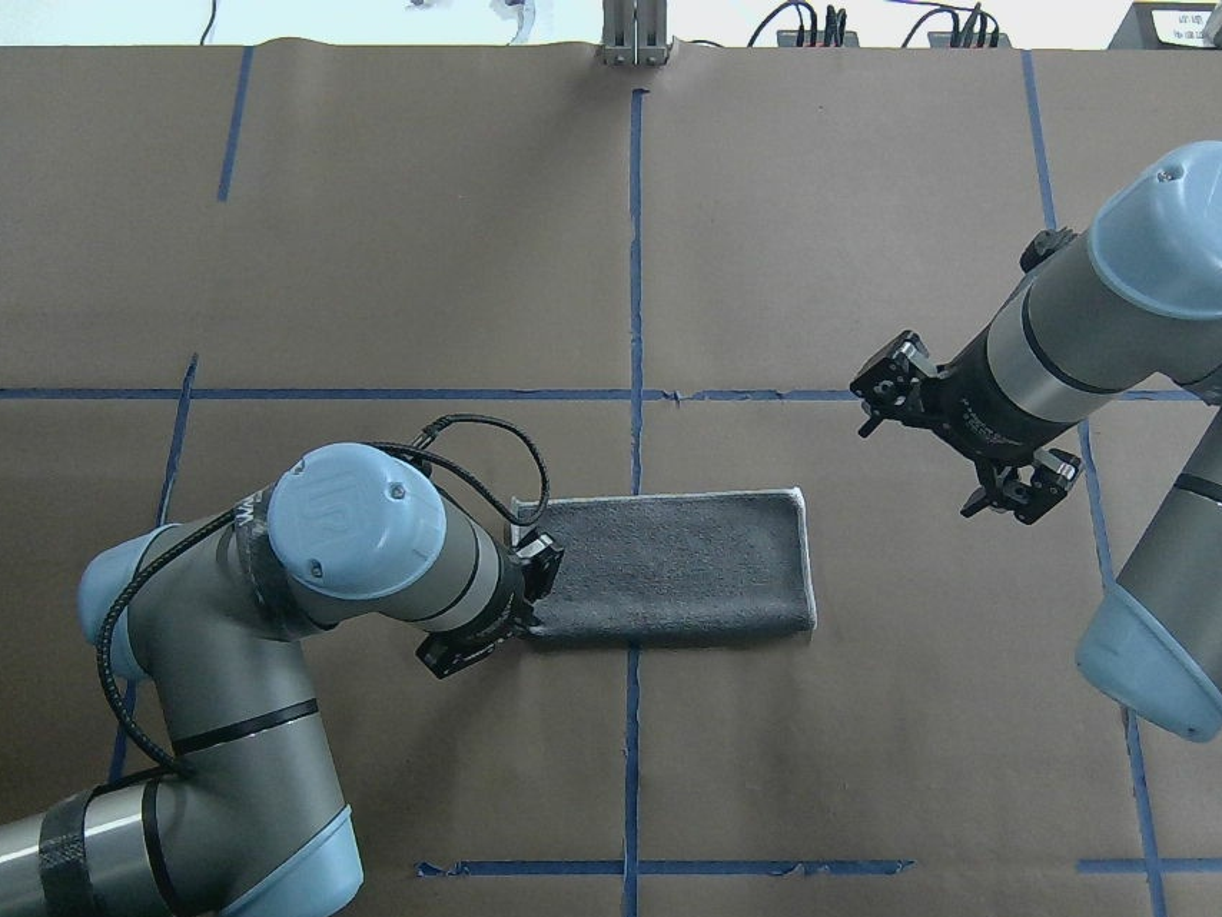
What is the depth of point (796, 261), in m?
0.948
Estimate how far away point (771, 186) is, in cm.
98.0
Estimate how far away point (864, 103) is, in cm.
101.6
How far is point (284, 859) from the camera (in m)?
0.505
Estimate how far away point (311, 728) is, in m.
0.535
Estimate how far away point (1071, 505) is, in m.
0.861
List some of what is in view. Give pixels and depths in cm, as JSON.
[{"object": "aluminium frame post", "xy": [634, 33], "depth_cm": 99.2}]
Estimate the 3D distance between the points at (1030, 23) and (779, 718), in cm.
92.2
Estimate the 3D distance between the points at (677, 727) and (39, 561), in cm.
54.6
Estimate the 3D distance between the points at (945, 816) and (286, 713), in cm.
50.0
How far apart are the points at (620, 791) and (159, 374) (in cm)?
55.2
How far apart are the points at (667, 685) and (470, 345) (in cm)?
36.2
